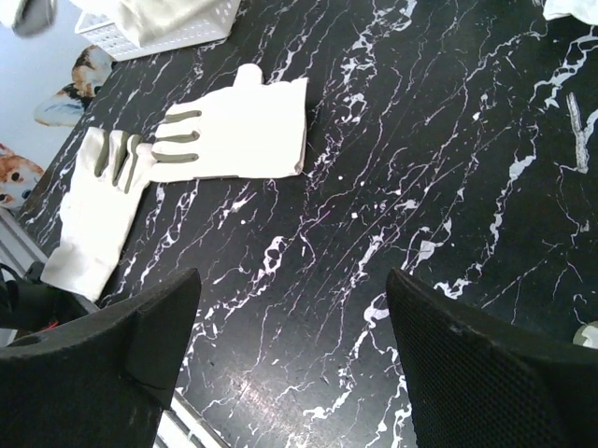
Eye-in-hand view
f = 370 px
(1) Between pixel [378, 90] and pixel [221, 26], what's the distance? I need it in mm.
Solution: 296 millimetres
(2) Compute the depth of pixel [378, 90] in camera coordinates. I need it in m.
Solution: 0.418 metres
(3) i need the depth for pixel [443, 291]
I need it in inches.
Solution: 12.4 inches
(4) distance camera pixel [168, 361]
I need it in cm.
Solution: 11.2 centimetres
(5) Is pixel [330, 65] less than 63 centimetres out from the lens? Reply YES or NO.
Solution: YES
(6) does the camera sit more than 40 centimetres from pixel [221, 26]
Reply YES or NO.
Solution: YES
